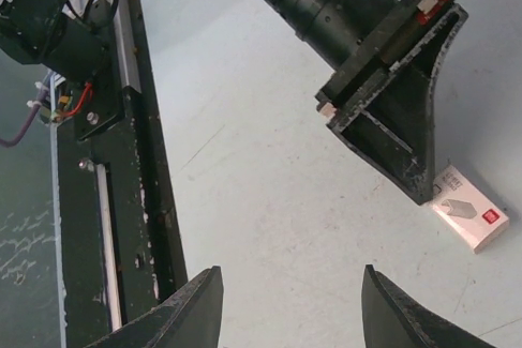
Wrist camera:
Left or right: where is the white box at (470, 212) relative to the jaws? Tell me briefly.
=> right
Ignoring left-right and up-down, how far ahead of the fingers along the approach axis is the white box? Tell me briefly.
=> 11.8cm or so.
